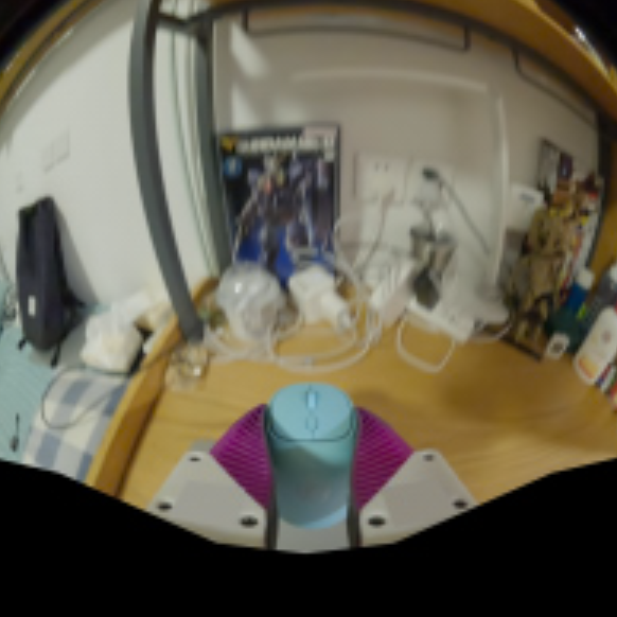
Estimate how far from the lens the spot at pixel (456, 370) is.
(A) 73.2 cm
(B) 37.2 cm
(B)
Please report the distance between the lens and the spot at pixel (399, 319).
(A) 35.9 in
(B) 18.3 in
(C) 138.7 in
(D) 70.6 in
(B)
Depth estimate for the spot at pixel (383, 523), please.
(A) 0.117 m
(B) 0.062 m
(B)
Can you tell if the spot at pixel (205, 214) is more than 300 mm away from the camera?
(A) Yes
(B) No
(A)
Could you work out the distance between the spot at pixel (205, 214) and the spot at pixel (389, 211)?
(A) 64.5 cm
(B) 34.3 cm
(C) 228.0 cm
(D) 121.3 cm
(B)
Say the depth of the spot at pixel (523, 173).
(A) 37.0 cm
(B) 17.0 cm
(A)
